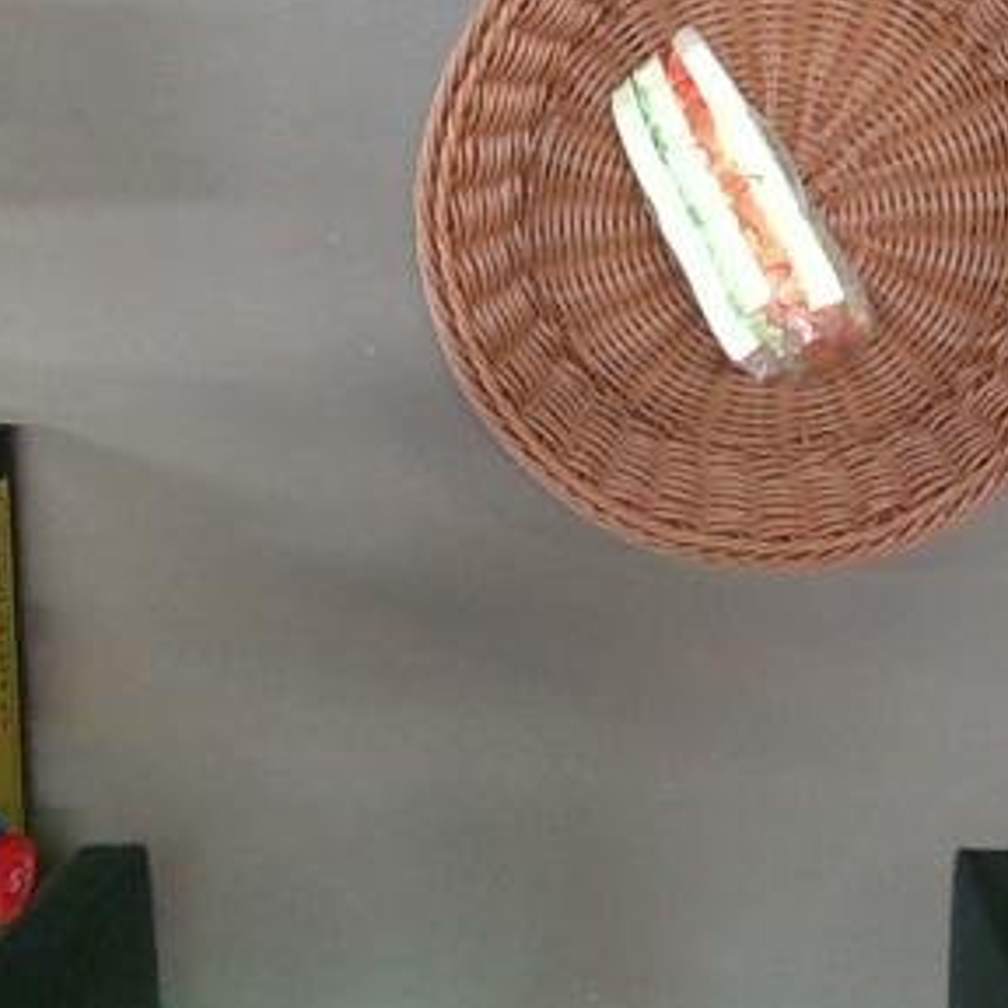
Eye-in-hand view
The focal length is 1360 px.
Which thirds line could the sandwich reach without crossing the centre of the frame: right or left?
right
In a list sorted by increasing x-coordinate, would an object exactly at the image centre come before or after the sandwich?
before
